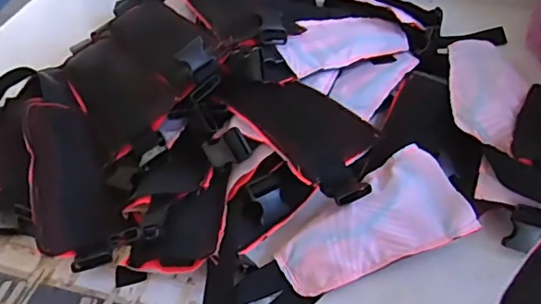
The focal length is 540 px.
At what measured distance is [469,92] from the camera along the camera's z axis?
77.5cm

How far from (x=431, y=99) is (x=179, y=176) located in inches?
14.99

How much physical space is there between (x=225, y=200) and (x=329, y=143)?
0.509 ft

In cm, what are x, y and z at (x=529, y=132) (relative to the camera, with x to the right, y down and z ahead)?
(34.8, -2.6, 72.7)

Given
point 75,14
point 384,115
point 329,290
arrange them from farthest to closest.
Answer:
point 75,14, point 384,115, point 329,290

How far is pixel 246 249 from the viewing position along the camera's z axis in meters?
0.65

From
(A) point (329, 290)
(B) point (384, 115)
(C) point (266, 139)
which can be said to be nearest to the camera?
(A) point (329, 290)

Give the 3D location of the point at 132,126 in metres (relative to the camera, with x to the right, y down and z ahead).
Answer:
(-0.194, -0.036, 0.756)

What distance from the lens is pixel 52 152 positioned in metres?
0.72

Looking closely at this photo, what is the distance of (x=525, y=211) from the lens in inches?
25.87

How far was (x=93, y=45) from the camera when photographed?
86.1cm

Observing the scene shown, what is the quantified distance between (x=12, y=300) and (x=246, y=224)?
0.960 feet

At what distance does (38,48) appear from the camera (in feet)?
3.37

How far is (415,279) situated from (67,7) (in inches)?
35.40

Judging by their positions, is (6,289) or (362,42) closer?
(6,289)

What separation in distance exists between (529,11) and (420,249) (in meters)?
0.52

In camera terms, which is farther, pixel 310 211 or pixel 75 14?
pixel 75 14

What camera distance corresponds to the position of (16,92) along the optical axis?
2.770 ft

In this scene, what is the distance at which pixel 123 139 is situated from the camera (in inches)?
29.60

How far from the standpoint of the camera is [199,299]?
62.7 cm

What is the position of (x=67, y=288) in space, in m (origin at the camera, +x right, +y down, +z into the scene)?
(-0.245, 0.166, 0.644)

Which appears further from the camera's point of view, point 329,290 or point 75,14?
point 75,14

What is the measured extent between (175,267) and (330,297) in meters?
0.18
